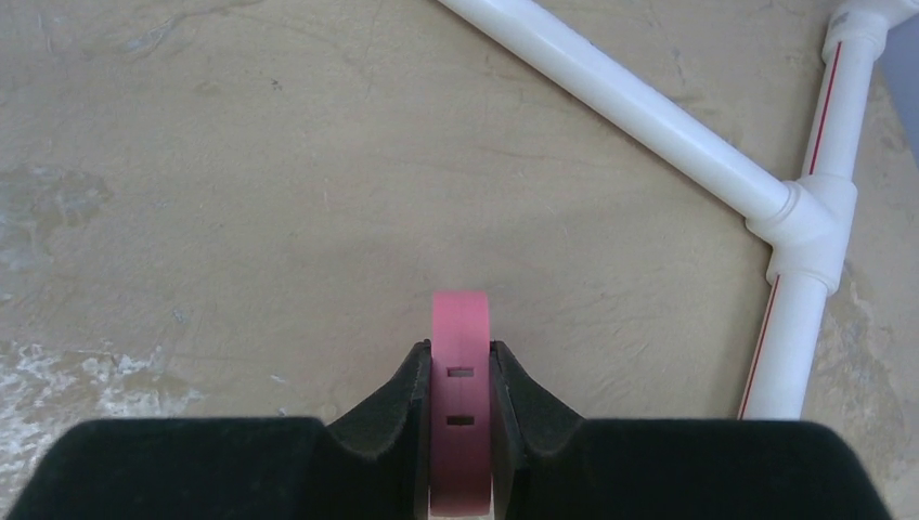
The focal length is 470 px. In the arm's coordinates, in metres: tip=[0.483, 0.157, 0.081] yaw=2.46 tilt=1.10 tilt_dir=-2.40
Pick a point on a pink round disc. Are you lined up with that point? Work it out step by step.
Pink round disc: at (461, 335)
Where the gripper would land if lowered straight down: (462, 349)
Offset right in the picture ≈ -0.004 m
Offset up in the picture ≈ 0.003 m
Picture right, in the arm's axes = (cos(yaw), sin(yaw)) = (cos(2.46), sin(2.46)) = (-0.777, 0.630)
Picture up, in the arm's axes = (-sin(yaw), cos(yaw)) = (-0.630, -0.777)
Move = offset right * picture right + offset up * picture up = -0.004 * (-0.777, 0.630) + 0.003 * (-0.630, -0.777) = (0.001, -0.005) m
Goal = tip + move = (0.483, 0.157) + (0.001, -0.005) = (0.484, 0.152) m
Length of the move = sqrt(0.001^2 + (-0.005)^2) = 0.005 m
Lined up (within 0.02 m)? 0.005 < 0.02, so yes
